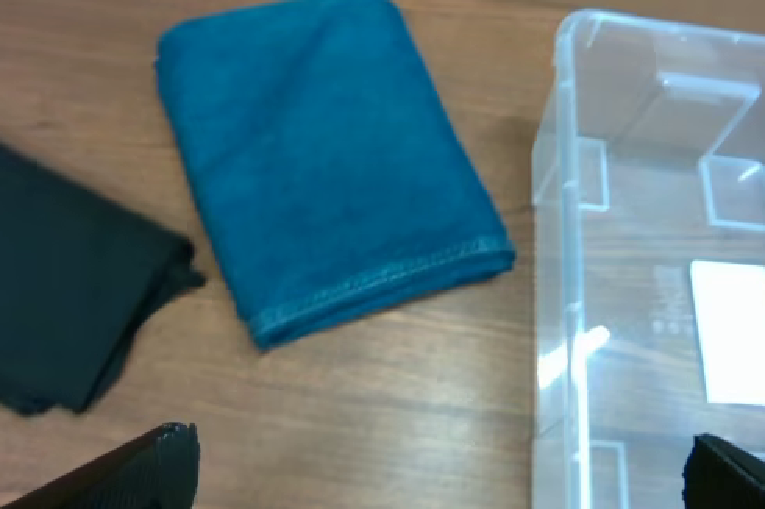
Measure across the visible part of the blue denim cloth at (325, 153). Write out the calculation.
Real size ≈ 20.8 cm
Edges: (196, 196), (443, 114)
Size in pixels = √((443 - 196)² + (196 - 114)²) = 260 px
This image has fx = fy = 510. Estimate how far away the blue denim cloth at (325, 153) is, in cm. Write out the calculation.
Distance = focal length × real size / size in pixels = 510 × 20.8 / 260 = 40.8 cm
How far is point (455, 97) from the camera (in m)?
0.502
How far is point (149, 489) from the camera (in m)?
0.081
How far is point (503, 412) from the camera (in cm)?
39.4
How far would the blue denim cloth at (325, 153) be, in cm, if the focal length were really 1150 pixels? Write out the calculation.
Distance = focal length × real size / size in pixels = 1150 × 20.8 / 260 = 92.0 cm
